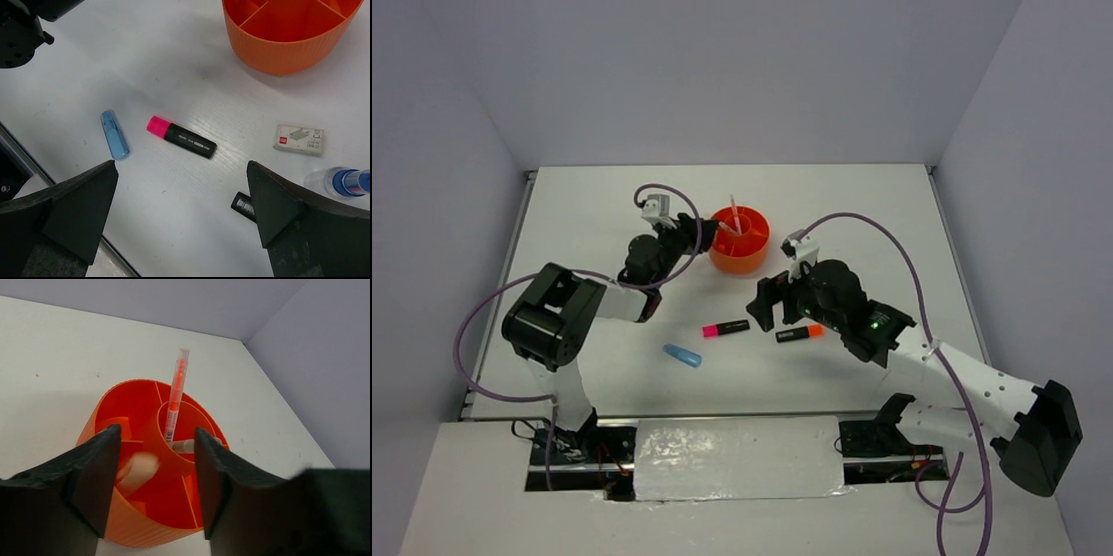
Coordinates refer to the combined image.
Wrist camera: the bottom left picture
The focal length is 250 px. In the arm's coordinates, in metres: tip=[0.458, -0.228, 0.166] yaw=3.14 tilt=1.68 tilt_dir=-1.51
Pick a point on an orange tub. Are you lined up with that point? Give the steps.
Orange tub: pixel (121, 530)
Spot straight below the gripper: (77, 517)
Gap right in the picture ≈ 0.023 m
Gap up in the picture ≈ -0.024 m
Picture right, in the arm's axes = (cos(yaw), sin(yaw)) = (cos(3.14), sin(3.14)) = (-1.000, 0.002)
Picture up, in the arm's axes = (-sin(yaw), cos(yaw)) = (-0.002, -1.000)
Move = gap right × picture right + gap up × picture up = 0.023 × (-1.000, 0.002) + (-0.024) × (-0.002, -1.000) = (-0.023, 0.024) m
New position = tip + move = (0.458, -0.228) + (-0.023, 0.024) = (0.435, -0.204) m
Length of the move = √((-0.023)² + 0.024²) = 0.033 m
Lined up (within 0.02 m)? 0.033 ≥ 0.02, so no
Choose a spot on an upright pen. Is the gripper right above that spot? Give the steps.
Upright pen: pixel (175, 397)
Spot straight below the gripper: (77, 517)
Gap right in the picture ≈ 0.024 m
Gap up in the picture ≈ 0.058 m
Picture right, in the arm's axes = (cos(yaw), sin(yaw)) = (cos(3.14), sin(3.14)) = (-1.000, 0.002)
Picture up, in the arm's axes = (-sin(yaw), cos(yaw)) = (-0.002, -1.000)
Move = gap right × picture right + gap up × picture up = 0.024 × (-1.000, 0.002) + 0.058 × (-0.002, -1.000) = (-0.024, -0.058) m
New position = tip + move = (0.458, -0.228) + (-0.024, -0.058) = (0.434, -0.286) m
Length of the move = √((-0.024)² + (-0.058)²) = 0.063 m
Lined up (within 0.02 m)? 0.063 ≥ 0.02, so no
